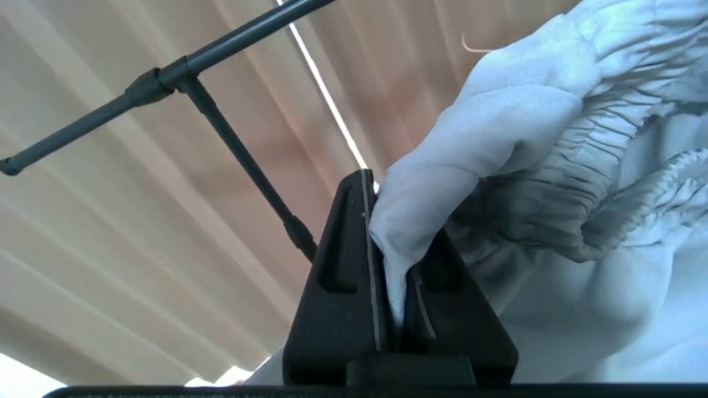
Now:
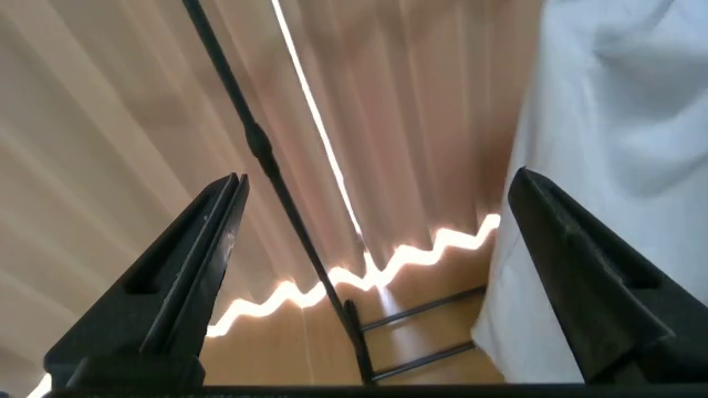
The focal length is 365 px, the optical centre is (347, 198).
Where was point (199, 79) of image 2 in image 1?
[254, 152]
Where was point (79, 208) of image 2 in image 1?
[164, 267]
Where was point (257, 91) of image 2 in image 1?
[309, 156]
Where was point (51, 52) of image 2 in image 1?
[133, 144]
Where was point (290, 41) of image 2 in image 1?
[335, 110]
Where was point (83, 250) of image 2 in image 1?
[171, 300]
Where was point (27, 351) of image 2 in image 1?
[138, 378]
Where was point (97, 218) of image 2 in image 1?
[180, 274]
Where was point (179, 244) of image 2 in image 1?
on the gripper
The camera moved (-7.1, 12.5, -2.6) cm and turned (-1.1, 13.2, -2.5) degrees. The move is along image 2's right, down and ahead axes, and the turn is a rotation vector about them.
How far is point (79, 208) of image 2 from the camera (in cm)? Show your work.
Match in image 1: (164, 267)
Lens distortion: small
With the camera's turn undone = (164, 267) rotated by (1.1, -13.2, 2.5) degrees = (40, 259)
Shift in y = 259 − 208 = 51 px
Pixels from centre = 259 − 198 = 61 px
Depth = (focal length × move down − pixels from centre × move ahead) / shift = (365 × 12.5 − 61 × (-2.6)) / 51 = (4562.5 − (-158.6)) / 51 = 4721.1 / 51 = 92.6 cm
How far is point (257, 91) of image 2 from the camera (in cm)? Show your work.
Match in image 1: (309, 156)
Lens distortion: small
With the camera's turn undone = (309, 156) rotated by (1.1, -13.2, 2.5) degrees = (222, 143)
Shift in y = 143 − 91 = 52 px
Pixels from centre = 143 − 198 = -55 px
Depth = (focal length × move down − pixels from centre × move ahead) / shift = (365 × 12.5 − (-55) × (-2.6)) / 52 = (4562.5 − 143) / 52 = 4419.5 / 52 = 85.0 cm
